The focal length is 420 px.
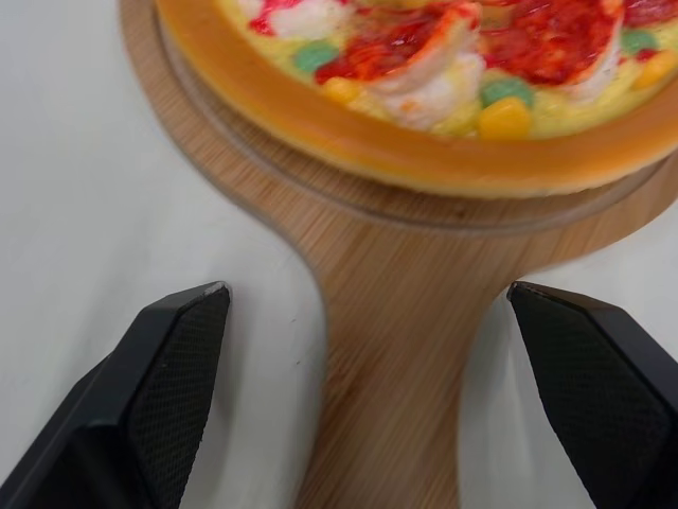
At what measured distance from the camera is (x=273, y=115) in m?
0.092

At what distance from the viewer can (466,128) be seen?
0.095m

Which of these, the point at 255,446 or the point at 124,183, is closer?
the point at 255,446

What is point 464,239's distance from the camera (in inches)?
4.14

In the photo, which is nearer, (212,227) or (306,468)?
(306,468)

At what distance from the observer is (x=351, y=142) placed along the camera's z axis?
0.089m

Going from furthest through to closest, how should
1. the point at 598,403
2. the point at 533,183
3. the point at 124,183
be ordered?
the point at 124,183, the point at 533,183, the point at 598,403

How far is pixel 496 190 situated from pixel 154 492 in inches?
3.31

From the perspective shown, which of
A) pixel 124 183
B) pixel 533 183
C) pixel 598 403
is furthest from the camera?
pixel 124 183

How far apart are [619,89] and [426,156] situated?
56 mm

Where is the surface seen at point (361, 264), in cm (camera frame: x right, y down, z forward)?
(0.5, 0.2, 10.2)

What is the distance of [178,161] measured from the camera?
0.395 ft

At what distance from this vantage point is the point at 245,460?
3.55 inches

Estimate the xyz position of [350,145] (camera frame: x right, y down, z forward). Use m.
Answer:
(0.002, -0.023, 0.089)

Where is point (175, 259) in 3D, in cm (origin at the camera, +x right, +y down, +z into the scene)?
(-4.4, 0.1, 10.8)

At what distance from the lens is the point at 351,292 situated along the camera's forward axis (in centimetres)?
10.0

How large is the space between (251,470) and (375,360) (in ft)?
0.119

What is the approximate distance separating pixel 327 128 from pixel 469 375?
6.5 cm

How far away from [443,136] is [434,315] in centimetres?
4.2

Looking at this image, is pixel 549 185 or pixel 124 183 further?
pixel 124 183

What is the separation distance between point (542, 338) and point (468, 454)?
0.031 m

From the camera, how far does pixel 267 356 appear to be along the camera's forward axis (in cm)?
9.8

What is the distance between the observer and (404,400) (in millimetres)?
93
